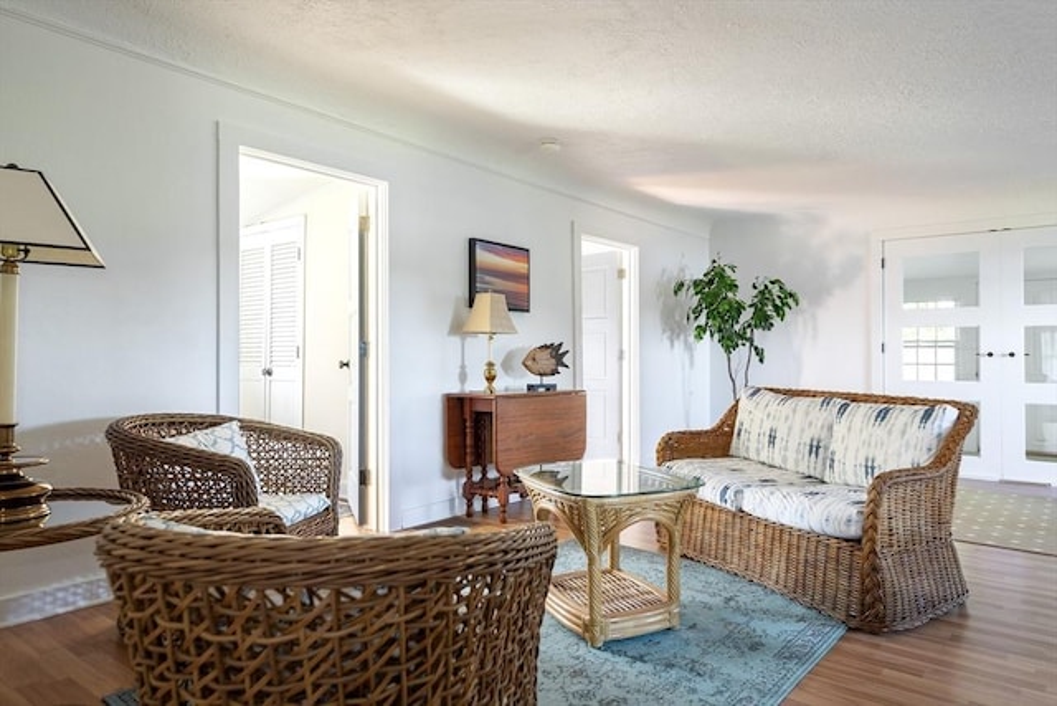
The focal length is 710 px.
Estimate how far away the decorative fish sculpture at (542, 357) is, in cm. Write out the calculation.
Opposite edges: (521, 364), (568, 364)
Actual size: about 28.4 cm
Size in pixels = 568 - 521 = 47 px
Distance = focal length * actual size / size in pixels = 710 * 28.4 / 47 = 429.0 cm
